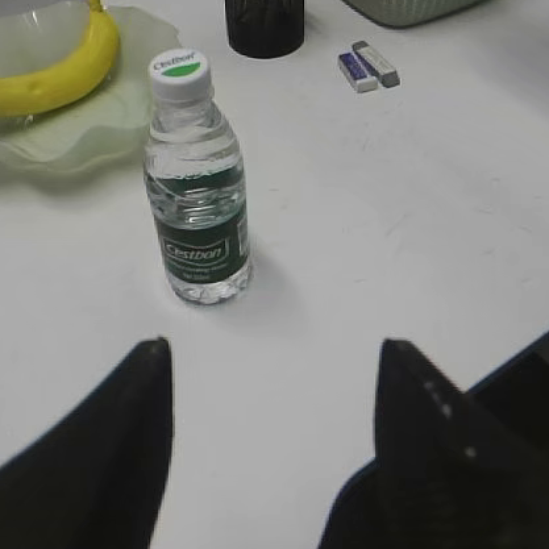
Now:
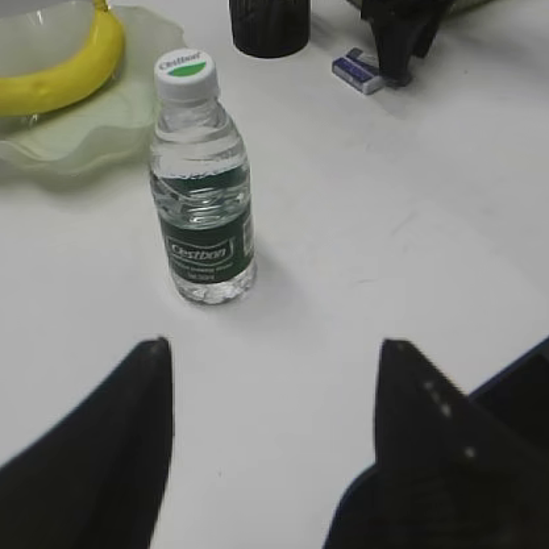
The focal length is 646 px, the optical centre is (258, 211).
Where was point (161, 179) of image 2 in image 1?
[156, 180]
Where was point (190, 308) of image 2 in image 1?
[186, 308]
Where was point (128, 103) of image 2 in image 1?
[123, 103]
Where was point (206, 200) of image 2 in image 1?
[201, 200]
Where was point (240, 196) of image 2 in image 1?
[235, 196]
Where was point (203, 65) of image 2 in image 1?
[197, 65]
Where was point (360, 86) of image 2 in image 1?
[354, 84]
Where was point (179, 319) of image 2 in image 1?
[176, 319]
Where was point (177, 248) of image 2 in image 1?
[172, 248]
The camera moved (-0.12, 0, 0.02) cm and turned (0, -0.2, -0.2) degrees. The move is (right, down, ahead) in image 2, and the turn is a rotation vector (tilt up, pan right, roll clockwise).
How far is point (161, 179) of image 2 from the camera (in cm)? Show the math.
Same point in image 1: (156, 180)
Lens distortion: small
Without the rotation = (156, 180) rotated by (0, 0.2, 0.2) degrees = (158, 180)
Disparity in x = 158 - 161 = -3 px, too small to triangulate
Depth by eye ≈ 36.0 cm
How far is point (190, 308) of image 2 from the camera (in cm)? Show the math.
Same point in image 1: (186, 308)
Lens distortion: small
Without the rotation = (186, 308) rotated by (0, 0.2, 0.2) degrees = (188, 308)
Disparity in x = 188 - 190 = -2 px, too small to triangulate
Depth by eye ≈ 43.2 cm
